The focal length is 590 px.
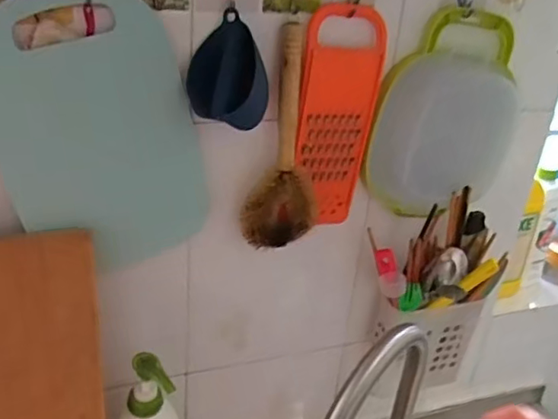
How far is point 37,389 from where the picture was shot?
55.4cm

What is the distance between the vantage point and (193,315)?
2.238 feet

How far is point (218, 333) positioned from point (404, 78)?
363 millimetres

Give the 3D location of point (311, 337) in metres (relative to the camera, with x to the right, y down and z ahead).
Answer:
(0.051, 0.200, 0.922)

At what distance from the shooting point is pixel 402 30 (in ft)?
2.00

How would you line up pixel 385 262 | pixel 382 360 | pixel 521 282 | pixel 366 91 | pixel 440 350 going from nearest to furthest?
1. pixel 382 360
2. pixel 366 91
3. pixel 385 262
4. pixel 440 350
5. pixel 521 282

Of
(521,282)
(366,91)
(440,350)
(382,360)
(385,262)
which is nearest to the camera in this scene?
(382,360)

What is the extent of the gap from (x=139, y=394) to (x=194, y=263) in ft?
0.49

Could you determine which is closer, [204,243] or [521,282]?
[204,243]

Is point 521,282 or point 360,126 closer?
point 360,126

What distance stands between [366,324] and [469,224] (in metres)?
0.19

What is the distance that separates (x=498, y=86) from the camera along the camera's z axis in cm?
65.2

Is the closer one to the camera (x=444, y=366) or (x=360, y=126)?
(x=360, y=126)

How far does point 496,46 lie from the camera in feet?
2.09

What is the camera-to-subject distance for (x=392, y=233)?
771 millimetres

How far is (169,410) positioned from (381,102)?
0.41 meters

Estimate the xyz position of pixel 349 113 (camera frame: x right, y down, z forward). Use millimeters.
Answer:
(73, -100, 615)

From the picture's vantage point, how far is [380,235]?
2.546ft

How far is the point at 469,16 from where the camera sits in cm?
61.4

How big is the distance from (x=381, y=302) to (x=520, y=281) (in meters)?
0.31

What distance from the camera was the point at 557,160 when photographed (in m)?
0.92

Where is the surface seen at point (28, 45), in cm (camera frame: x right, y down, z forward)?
(-20.4, -13.3, 47.8)
